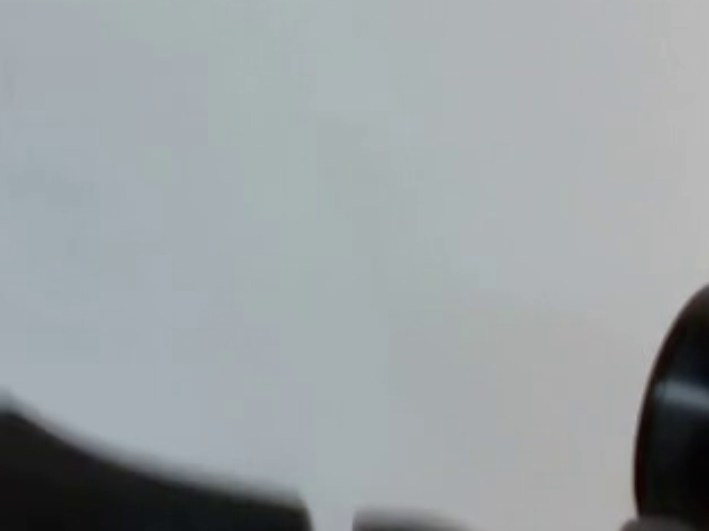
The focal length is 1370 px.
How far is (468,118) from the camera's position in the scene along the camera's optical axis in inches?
23.60

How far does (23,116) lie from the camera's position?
27.89 inches

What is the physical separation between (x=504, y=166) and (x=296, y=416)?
200mm

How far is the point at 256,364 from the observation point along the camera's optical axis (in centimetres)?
72.2

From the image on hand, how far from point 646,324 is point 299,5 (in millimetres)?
207

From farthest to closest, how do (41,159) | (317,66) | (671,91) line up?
(41,159) → (317,66) → (671,91)

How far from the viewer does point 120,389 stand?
0.774m

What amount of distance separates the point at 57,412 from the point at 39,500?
0.586 m

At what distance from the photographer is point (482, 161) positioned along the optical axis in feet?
1.990

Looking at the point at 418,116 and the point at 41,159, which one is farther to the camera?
the point at 41,159

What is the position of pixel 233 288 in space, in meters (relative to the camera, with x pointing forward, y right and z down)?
(0.702, -0.062, 0.012)

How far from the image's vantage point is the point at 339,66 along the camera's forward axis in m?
0.616

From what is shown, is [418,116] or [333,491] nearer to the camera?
[418,116]

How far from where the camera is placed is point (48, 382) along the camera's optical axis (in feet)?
2.607

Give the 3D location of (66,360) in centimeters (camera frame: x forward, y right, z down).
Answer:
(78.0, -16.6, 5.5)

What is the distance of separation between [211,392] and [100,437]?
92 mm

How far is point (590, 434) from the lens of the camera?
2.146 ft

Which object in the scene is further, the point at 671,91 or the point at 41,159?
the point at 41,159

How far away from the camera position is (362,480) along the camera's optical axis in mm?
730

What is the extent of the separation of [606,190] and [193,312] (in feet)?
0.792

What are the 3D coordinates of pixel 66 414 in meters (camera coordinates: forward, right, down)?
(0.795, -0.169, 0.088)

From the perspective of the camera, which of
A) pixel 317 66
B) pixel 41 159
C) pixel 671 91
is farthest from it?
pixel 41 159

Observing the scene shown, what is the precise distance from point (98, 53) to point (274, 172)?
108 millimetres
